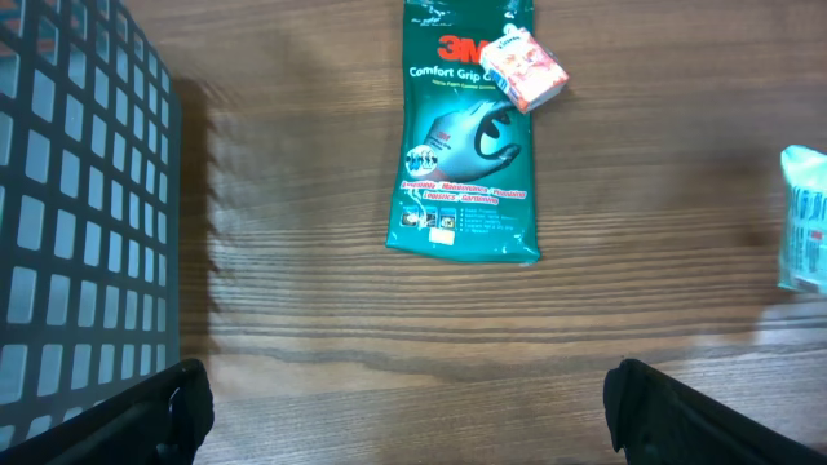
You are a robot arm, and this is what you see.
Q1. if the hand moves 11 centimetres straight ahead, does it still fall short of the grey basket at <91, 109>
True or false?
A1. true

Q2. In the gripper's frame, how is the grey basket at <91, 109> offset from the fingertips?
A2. left by 20.6 centimetres / up by 2.7 centimetres / forward by 20.1 centimetres

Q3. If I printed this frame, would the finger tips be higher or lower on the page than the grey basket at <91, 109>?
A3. lower

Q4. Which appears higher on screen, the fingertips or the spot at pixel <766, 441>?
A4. the fingertips

